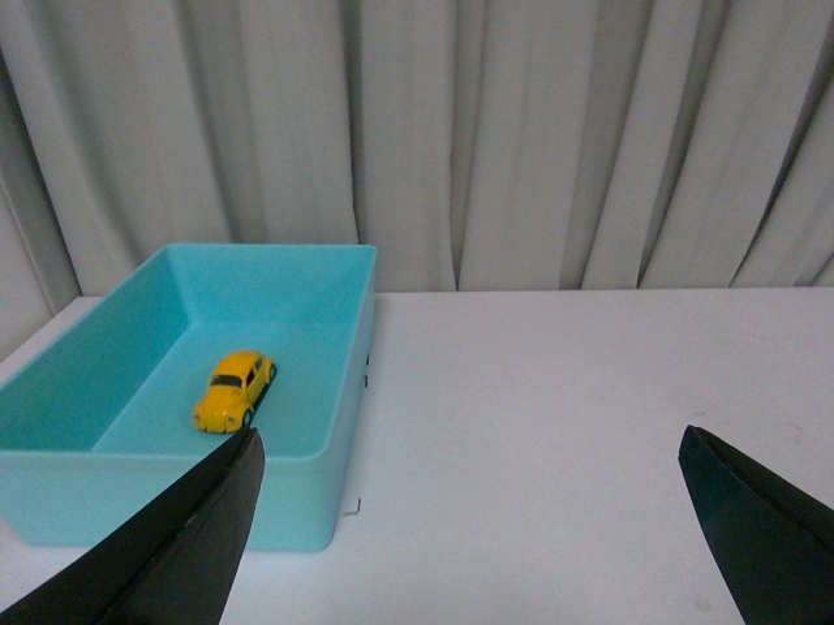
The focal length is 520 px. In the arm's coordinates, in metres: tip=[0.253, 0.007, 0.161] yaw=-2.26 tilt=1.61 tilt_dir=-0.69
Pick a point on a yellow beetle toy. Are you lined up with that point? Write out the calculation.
Yellow beetle toy: at (236, 388)
Spot straight below the gripper: below the picture
Gap right in the picture ≈ -0.160 m
Gap up in the picture ≈ 0.288 m
Picture right, in the arm's axes = (cos(yaw), sin(yaw)) = (cos(-2.26), sin(-2.26)) = (-0.636, -0.772)
Picture up, in the arm's axes = (-sin(yaw), cos(yaw)) = (0.772, -0.636)
Move = gap right × picture right + gap up × picture up = -0.160 × (-0.636, -0.772) + 0.288 × (0.772, -0.636) = (0.324, -0.060) m
Target = tip + move = (0.253, 0.007) + (0.324, -0.060) = (0.577, -0.053) m
Length of the move = √(0.324² + (-0.060)²) = 0.330 m
Lined up (within 0.02 m)? 0.330 ≥ 0.02, so no
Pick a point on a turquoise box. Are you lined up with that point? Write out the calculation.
Turquoise box: at (332, 444)
Spot straight below the gripper: below the picture
Gap right in the picture ≈ -0.057 m
Gap up in the picture ≈ 0.165 m
Picture right, in the arm's axes = (cos(yaw), sin(yaw)) = (cos(-2.26), sin(-2.26)) = (-0.636, -0.772)
Picture up, in the arm's axes = (-sin(yaw), cos(yaw)) = (0.772, -0.636)
Move = gap right × picture right + gap up × picture up = -0.057 × (-0.636, -0.772) + 0.165 × (0.772, -0.636) = (0.164, -0.061) m
Target = tip + move = (0.253, 0.007) + (0.164, -0.061) = (0.417, -0.054) m
Length of the move = √(0.164² + (-0.061)²) = 0.175 m
Lined up (within 0.02 m)? 0.175 ≥ 0.02, so no
